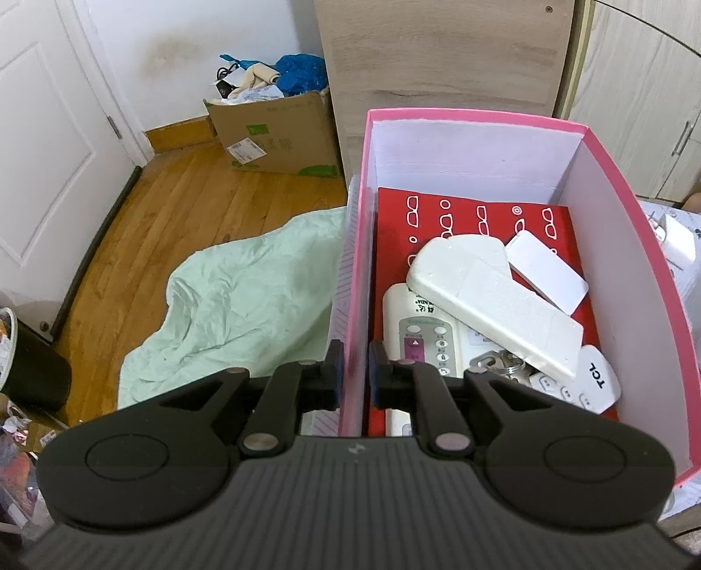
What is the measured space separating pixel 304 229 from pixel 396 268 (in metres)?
0.524

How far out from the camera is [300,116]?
0.697 metres

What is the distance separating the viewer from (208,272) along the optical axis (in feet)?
2.218

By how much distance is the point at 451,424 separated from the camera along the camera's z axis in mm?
64

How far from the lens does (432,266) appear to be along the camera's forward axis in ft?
0.717

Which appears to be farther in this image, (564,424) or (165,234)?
(165,234)

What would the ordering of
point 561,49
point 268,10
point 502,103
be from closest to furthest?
point 561,49 → point 502,103 → point 268,10

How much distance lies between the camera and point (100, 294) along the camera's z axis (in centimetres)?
74.2

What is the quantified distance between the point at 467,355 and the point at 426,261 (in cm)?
7.0

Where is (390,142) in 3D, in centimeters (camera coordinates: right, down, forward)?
(3.2, -11.0, 26.5)

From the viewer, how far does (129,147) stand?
0.980 meters

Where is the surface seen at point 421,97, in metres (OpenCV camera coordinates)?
(0.129, -0.328, 0.549)

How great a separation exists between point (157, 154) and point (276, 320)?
39.50 inches

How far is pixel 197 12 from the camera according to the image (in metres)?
0.664

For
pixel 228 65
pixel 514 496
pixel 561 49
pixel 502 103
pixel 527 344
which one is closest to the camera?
pixel 514 496

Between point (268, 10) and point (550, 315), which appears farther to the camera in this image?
point (268, 10)

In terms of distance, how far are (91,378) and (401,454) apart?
0.899 m

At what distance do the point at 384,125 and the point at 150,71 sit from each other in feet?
3.588

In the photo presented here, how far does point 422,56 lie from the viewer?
1.562 feet

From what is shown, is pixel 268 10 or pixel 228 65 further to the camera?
pixel 228 65

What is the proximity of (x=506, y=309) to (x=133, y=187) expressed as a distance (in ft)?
4.206

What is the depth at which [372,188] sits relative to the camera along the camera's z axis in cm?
25.4

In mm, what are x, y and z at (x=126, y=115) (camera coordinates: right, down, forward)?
(-865, -591, 923)
